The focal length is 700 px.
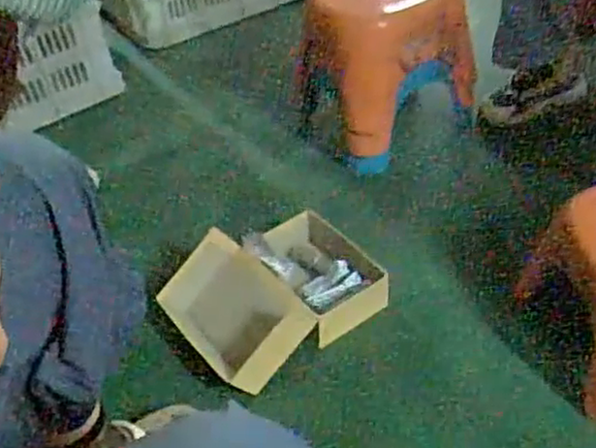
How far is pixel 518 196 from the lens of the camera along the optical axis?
995 mm

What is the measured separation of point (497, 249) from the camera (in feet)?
3.291

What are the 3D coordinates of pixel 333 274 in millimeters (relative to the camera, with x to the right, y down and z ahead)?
(55, 78, 1065)

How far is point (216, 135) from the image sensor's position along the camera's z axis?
1.408 meters

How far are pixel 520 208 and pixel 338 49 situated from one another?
0.456 metres

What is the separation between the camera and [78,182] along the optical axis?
4.150ft

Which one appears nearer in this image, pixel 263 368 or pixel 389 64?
pixel 263 368

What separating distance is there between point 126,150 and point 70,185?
0.145 metres

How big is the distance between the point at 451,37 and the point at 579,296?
22.24 inches

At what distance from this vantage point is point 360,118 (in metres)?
1.240

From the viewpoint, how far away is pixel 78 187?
1.257 meters

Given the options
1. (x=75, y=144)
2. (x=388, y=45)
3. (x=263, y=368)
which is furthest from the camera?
(x=75, y=144)

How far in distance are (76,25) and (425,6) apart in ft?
2.245

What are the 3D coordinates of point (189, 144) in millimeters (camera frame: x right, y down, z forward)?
(-211, -156, 1385)

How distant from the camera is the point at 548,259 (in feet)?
3.083

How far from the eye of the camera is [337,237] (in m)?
1.110

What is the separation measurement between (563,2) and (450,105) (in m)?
0.266

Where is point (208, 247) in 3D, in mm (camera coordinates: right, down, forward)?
(-131, 35, 1034)

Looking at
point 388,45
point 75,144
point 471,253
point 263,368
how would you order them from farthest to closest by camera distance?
point 75,144 > point 388,45 > point 471,253 > point 263,368

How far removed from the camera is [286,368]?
95.0 centimetres

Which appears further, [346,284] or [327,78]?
[327,78]

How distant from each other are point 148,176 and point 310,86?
337 mm
